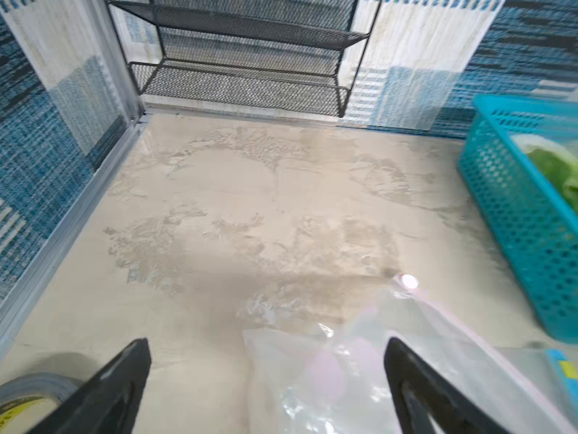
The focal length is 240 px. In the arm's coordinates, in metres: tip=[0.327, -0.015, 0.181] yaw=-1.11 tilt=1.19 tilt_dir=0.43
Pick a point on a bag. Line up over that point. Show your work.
Bag: pixel (364, 368)
Going straight down, the gripper lands at: (257, 398)
Error right in the picture ≈ 0.106 m
Error up in the picture ≈ 0.022 m
Picture right, in the arm's axes = (cos(yaw), sin(yaw)) = (cos(-1.11), sin(-1.11)) = (0.445, -0.896)
Picture up, in the arm's axes = (-sin(yaw), cos(yaw)) = (0.896, 0.445)
Move = error right × picture right + error up × picture up = 0.106 × (0.445, -0.896) + 0.022 × (0.896, 0.445) = (0.067, -0.085) m
Target = tip + move = (0.327, -0.015) + (0.067, -0.085) = (0.394, -0.100) m
Length of the move = √(0.067² + (-0.085)²) = 0.108 m
Lined up already (within 0.02 m)? 0.108 ≥ 0.02, so no
